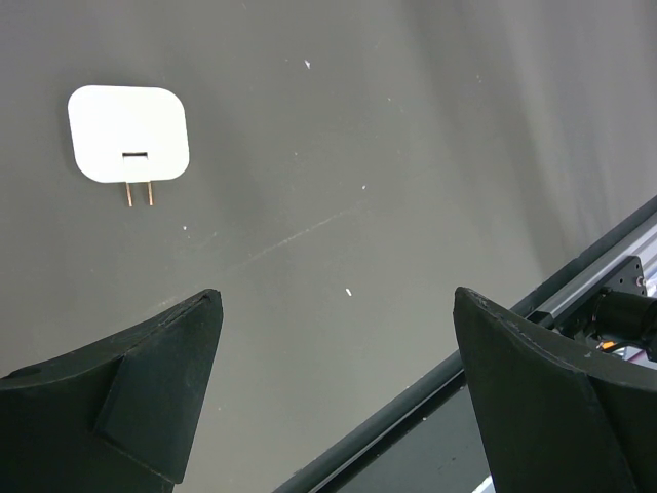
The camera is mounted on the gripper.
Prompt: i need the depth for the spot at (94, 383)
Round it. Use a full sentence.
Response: The camera's distance to the spot at (94, 383) comes out to 7 cm.

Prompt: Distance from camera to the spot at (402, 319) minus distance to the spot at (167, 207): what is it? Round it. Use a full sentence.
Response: Along the optical axis, the spot at (402, 319) lies beyond the spot at (167, 207) by 10 cm.

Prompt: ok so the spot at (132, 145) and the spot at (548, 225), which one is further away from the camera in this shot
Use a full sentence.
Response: In this photo, of the spot at (132, 145) and the spot at (548, 225), the more distant one is the spot at (548, 225).

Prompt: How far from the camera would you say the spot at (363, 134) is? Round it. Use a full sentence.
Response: Seen from the camera, the spot at (363, 134) lies at a depth of 34 cm.

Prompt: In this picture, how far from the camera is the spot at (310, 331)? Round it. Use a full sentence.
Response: The spot at (310, 331) is at a depth of 33 cm.

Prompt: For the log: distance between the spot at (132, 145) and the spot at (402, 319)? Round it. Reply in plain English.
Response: Straight-line distance, the spot at (132, 145) to the spot at (402, 319): 26 cm.

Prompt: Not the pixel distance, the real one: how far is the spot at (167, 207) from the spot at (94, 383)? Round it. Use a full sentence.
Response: distance from the spot at (167, 207) to the spot at (94, 383) is roughly 22 cm

